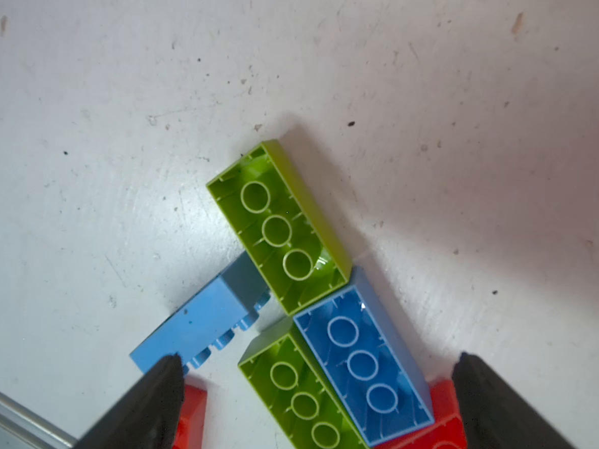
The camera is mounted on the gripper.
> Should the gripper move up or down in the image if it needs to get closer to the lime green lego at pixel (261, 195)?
up
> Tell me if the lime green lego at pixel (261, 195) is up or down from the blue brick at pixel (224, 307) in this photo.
up
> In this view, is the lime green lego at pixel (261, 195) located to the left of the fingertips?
yes
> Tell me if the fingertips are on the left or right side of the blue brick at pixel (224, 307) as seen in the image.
right
